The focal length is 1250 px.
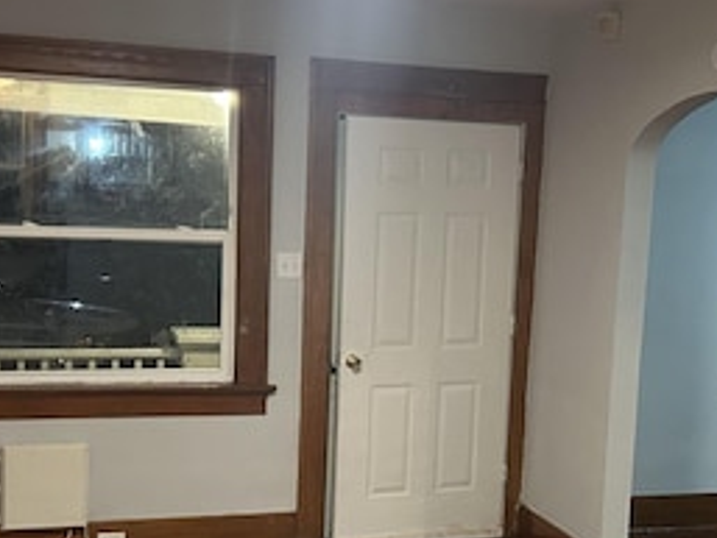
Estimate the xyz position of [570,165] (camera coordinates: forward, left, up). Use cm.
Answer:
(528, -90, 44)

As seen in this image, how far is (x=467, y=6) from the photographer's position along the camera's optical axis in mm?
5285

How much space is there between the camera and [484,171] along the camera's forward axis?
5.40 metres

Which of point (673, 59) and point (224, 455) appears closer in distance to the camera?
point (673, 59)

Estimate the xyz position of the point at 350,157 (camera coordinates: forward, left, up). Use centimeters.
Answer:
(521, 3, 46)

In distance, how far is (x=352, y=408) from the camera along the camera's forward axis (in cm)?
532

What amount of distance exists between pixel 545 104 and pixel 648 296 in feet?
3.30

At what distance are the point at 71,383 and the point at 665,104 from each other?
2.57 meters

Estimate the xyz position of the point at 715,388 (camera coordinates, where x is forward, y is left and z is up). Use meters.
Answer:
(5.79, -1.69, -0.57)

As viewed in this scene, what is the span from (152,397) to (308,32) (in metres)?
1.62

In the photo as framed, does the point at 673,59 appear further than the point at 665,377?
No

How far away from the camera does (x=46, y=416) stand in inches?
200

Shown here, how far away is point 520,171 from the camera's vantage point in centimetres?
545

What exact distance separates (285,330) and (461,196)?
945 millimetres

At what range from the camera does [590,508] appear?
502 cm

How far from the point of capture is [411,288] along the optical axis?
5357 mm

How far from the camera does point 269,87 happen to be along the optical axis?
16.9 feet

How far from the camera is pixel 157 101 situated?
5124 millimetres

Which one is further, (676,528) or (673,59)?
(676,528)

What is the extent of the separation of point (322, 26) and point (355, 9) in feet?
0.52

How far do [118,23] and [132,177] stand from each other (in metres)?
0.60
